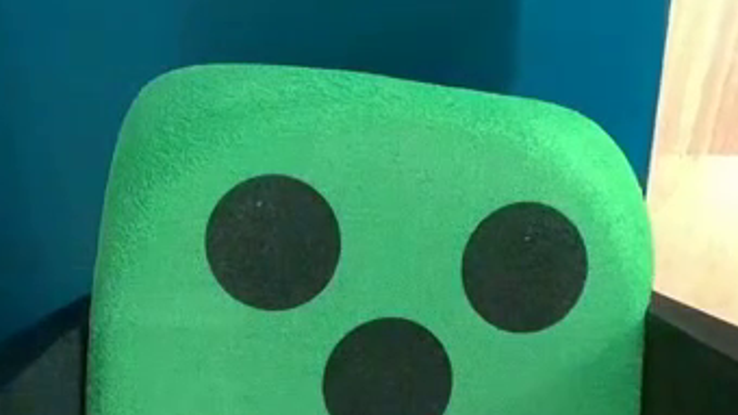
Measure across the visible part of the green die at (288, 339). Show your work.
Physical span ≈ 7.3 cm
Opposite edges: (91, 327), (639, 363)
Span in the image = sqrt((639 - 91)^2 + (363 - 327)^2) = 549 px
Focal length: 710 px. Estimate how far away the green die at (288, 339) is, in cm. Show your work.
Distance = focal length * physical span / span in the image = 710 * 7.3 / 549 = 9.4 cm
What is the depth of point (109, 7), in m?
0.194
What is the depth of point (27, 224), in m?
0.214
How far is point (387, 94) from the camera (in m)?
0.090
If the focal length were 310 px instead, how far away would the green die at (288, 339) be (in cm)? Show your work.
Distance = focal length * physical span / span in the image = 310 * 7.3 / 549 = 4.1 cm
